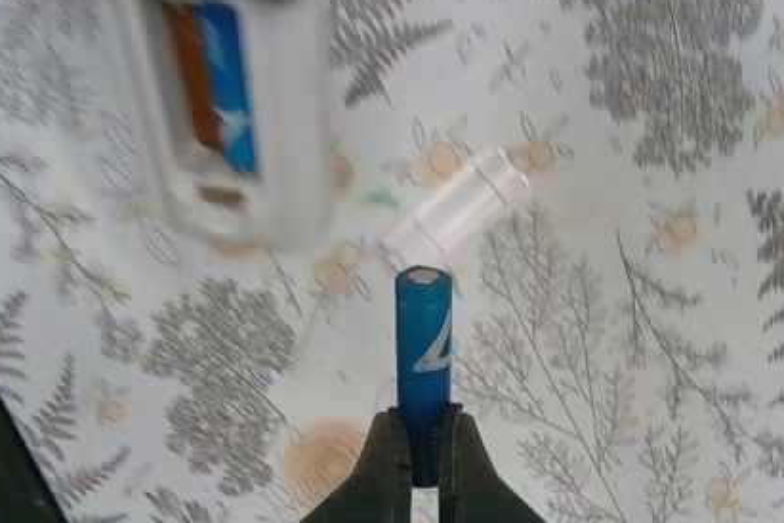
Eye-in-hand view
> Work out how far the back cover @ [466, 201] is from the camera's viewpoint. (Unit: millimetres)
283 millimetres
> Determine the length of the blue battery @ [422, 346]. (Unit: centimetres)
4.0 centimetres
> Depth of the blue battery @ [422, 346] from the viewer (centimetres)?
13.3 centimetres
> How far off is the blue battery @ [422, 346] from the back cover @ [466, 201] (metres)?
0.160 metres
